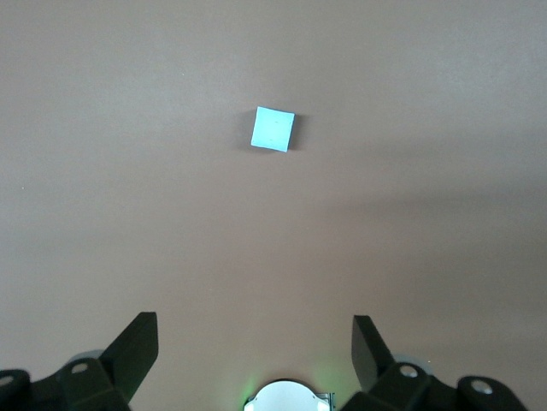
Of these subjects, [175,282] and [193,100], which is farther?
[175,282]

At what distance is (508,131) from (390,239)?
26.9 cm

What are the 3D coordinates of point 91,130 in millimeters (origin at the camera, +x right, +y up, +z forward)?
(-334, 142, 593)

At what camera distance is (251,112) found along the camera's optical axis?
571 millimetres

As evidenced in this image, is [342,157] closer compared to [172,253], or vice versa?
[342,157]

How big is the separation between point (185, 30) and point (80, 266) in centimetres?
49.4

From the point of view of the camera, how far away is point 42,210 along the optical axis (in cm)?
63.8

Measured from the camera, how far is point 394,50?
534 millimetres

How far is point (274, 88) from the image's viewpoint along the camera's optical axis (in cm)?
55.9

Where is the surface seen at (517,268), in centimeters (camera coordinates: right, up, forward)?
(45.5, -11.1, 61.8)

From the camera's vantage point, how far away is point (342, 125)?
56.9cm

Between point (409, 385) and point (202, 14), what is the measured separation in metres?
0.594

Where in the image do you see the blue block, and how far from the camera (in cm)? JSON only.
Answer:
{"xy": [273, 130], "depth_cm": 52.3}

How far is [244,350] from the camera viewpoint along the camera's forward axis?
0.695m

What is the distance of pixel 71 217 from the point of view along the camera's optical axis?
0.638m

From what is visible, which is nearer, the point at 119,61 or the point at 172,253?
the point at 119,61

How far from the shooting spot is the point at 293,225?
2.032 feet

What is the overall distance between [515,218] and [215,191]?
54.7 cm
